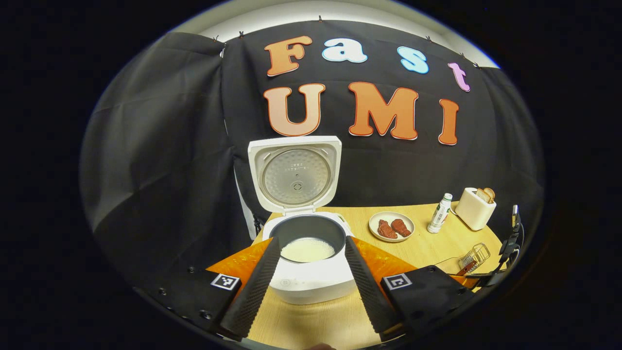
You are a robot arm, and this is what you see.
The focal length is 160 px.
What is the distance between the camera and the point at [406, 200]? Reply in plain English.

It's about 734 mm away.

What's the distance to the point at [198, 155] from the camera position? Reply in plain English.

About 636 mm.

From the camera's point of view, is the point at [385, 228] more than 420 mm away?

yes

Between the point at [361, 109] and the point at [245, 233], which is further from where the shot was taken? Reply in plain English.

Looks like the point at [245, 233].

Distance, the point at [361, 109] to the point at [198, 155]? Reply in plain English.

~841 mm

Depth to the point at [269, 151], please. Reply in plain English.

I'd say 364 mm.

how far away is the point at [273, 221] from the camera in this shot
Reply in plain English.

I'd say 456 mm.

